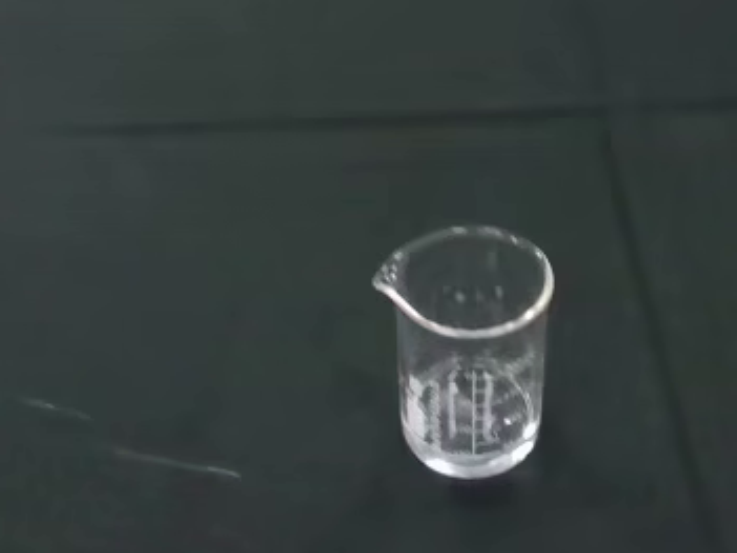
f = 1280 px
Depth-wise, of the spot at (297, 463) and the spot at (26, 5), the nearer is the spot at (297, 463).
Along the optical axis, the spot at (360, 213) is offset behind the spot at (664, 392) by 4.1 inches.
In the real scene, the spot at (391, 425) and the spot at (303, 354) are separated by 2.5 inches, point to point.
